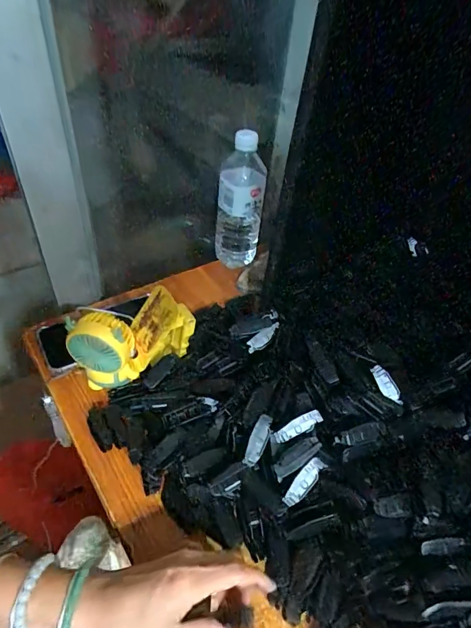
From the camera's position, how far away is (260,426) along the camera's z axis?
37.5 centimetres

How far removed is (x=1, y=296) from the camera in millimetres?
1432

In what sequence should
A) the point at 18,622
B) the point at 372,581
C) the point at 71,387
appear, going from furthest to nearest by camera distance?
the point at 71,387 > the point at 372,581 > the point at 18,622

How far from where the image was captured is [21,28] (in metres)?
0.410

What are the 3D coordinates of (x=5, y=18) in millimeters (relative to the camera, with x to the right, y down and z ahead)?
(-244, -313, 415)

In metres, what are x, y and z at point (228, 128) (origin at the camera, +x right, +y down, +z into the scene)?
(-0.011, -0.264, 0.559)

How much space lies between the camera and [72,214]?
871 millimetres

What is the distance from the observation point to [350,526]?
0.331 m

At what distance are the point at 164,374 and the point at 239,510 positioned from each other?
16.6 cm

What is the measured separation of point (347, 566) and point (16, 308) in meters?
1.414

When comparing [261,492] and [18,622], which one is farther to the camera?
[261,492]

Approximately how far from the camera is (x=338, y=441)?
356 mm

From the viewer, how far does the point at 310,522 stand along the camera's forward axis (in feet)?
1.113

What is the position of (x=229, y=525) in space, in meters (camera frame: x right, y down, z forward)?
(-0.005, 0.195, 0.363)

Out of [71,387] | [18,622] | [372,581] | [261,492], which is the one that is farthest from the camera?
[71,387]

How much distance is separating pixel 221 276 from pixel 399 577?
447 mm

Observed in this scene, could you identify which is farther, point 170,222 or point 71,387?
point 170,222

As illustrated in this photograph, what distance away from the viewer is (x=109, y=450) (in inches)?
16.30

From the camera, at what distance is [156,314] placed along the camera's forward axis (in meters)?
0.449

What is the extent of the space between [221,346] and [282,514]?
0.186m

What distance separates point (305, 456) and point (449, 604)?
0.481ft

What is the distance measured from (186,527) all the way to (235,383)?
0.145m

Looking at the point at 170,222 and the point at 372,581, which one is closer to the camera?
the point at 372,581
